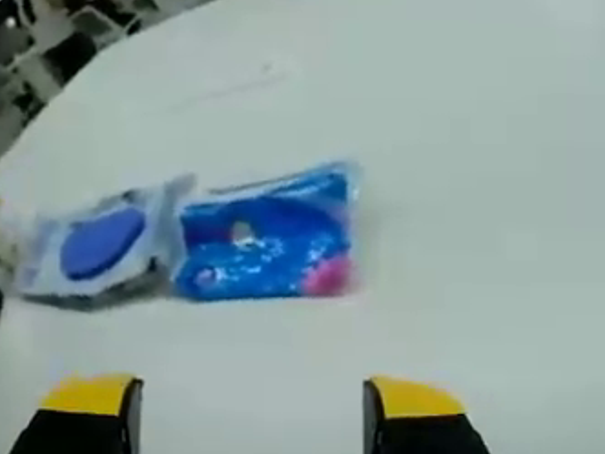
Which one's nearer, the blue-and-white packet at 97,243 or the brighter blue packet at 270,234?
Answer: brighter blue packet
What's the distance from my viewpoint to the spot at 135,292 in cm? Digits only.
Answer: 28.7
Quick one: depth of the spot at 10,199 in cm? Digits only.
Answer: 51.4
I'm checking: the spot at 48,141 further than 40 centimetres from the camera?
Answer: Yes
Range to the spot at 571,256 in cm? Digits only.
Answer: 19.6
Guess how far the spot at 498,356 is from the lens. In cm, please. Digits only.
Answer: 17.9
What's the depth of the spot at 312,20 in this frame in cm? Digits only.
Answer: 55.3
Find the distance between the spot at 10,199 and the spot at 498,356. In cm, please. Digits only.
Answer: 69.2
